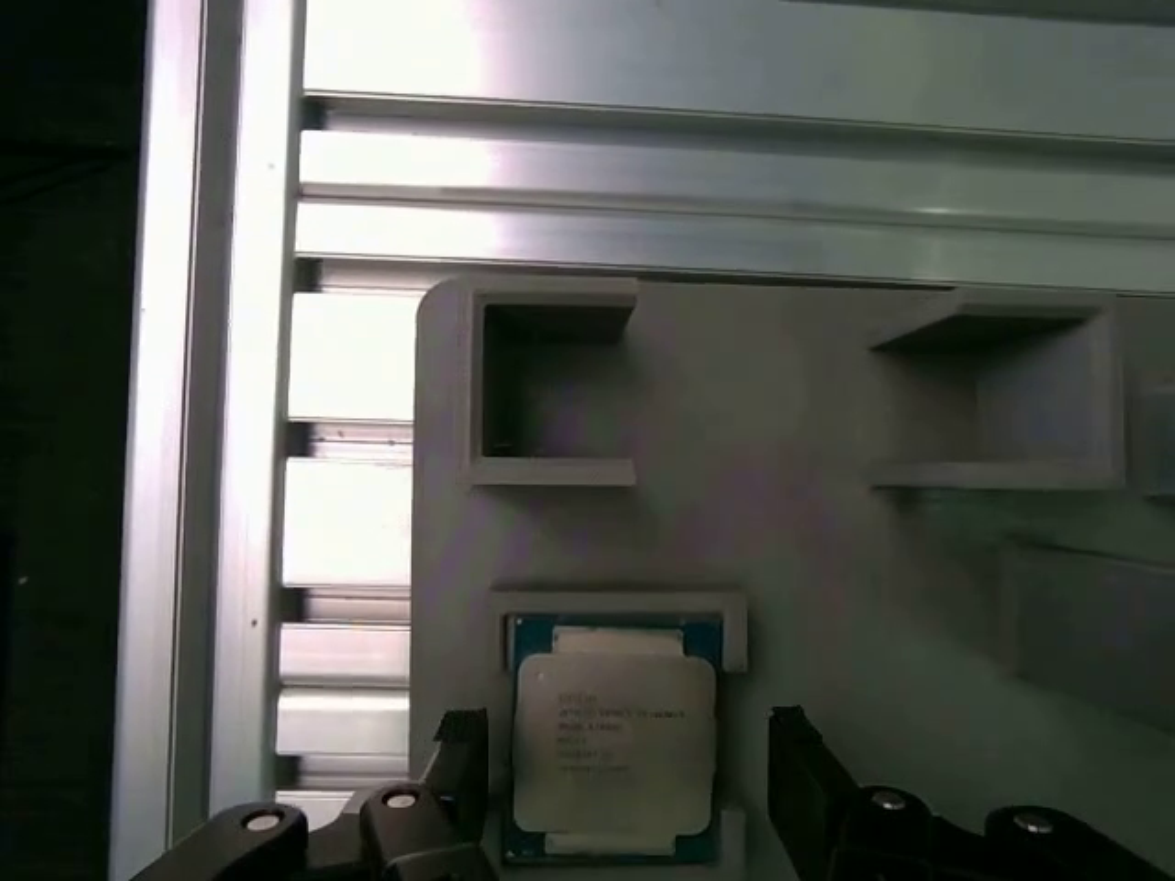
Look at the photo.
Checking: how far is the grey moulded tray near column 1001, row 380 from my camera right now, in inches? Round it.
7 in
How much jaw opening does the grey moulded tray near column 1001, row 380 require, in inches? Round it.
2 in
